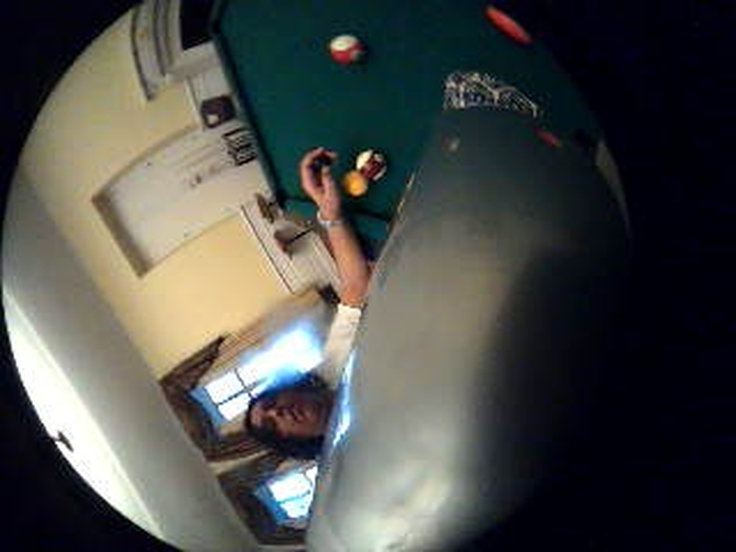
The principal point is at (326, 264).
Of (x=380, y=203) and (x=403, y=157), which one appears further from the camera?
(x=380, y=203)

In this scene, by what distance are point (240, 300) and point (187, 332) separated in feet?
3.31

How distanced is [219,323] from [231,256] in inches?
40.15

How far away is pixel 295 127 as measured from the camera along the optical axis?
1.580 ft

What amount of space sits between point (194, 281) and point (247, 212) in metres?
1.32

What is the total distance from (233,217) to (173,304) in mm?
1644

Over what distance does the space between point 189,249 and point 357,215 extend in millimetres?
2789

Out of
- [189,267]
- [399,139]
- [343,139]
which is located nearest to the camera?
[399,139]

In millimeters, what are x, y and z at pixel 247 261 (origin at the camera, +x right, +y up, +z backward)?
(-1184, 42, -2540)

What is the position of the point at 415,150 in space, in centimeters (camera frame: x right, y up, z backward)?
(14.8, 18.9, -24.4)

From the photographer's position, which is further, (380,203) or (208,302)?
(208,302)

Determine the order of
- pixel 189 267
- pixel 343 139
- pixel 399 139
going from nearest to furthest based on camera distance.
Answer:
pixel 399 139, pixel 343 139, pixel 189 267

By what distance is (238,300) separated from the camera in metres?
2.45

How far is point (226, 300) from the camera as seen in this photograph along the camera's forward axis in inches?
94.10

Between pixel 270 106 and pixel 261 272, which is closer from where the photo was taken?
pixel 270 106

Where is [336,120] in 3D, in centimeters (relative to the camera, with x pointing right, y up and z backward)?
(2.5, 32.8, -33.6)

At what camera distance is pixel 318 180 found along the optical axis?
39.9cm

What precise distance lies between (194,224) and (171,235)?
1.375ft

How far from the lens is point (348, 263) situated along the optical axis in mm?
506

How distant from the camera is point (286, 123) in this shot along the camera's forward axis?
1.655 feet

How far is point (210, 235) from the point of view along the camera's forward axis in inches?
93.91

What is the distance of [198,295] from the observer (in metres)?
2.26

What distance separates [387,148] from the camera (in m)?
0.29
